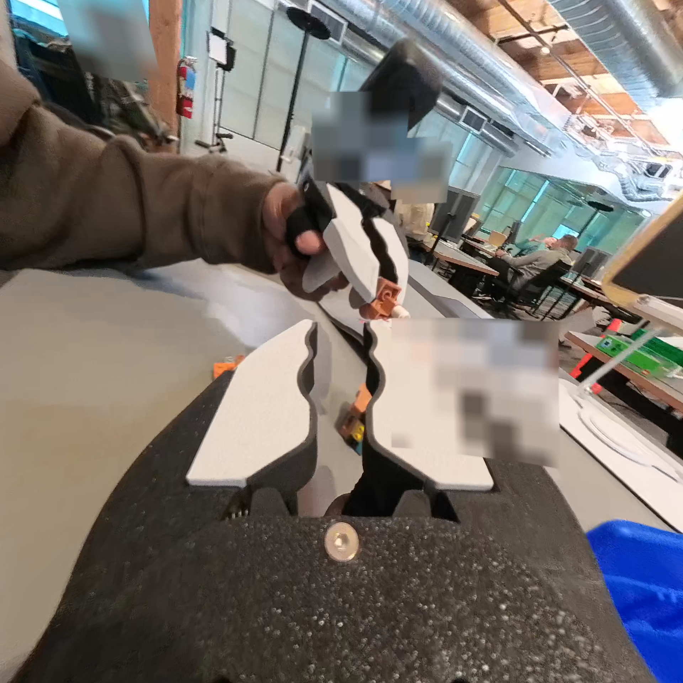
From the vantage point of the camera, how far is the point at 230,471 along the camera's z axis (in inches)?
2.54

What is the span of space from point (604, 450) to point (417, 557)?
0.423 metres

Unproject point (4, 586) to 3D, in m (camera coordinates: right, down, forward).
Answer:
(-0.128, 0.093, 0.109)

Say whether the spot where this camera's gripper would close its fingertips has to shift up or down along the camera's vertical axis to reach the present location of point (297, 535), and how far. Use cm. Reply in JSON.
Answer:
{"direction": "down", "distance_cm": 4.3}

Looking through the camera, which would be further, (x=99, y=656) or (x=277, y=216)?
(x=277, y=216)

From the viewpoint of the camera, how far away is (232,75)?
4859 millimetres

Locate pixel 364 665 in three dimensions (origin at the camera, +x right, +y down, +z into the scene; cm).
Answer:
(0.3, 4.3, 3.8)

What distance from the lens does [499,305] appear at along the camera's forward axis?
13.561ft

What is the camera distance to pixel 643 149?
4.553 m

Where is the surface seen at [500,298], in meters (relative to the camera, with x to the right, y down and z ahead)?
(2.223, -0.604, 4.002)

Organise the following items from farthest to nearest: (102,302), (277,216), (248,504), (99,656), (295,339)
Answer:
(102,302) > (277,216) > (295,339) > (248,504) > (99,656)

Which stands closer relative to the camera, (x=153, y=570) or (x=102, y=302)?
(x=153, y=570)

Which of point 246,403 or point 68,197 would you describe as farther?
point 68,197

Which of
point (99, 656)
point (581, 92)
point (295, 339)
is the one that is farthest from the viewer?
point (581, 92)

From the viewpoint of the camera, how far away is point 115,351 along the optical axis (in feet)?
0.712

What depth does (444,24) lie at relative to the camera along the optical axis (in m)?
3.620

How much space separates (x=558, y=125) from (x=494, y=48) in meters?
1.928

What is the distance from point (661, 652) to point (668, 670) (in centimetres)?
2.0

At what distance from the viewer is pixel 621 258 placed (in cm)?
42.3

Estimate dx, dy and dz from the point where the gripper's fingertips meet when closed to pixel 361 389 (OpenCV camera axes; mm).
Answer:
(16, 46, 83)

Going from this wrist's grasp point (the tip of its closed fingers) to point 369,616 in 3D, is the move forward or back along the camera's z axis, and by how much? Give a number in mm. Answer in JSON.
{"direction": "back", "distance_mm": 103}

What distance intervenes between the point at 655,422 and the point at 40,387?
197.3 centimetres

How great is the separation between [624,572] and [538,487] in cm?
10.1

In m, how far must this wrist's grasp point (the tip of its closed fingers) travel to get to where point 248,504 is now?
0.094

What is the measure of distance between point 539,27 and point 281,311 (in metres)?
5.420

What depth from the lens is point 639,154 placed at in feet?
15.165

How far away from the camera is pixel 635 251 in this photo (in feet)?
1.350
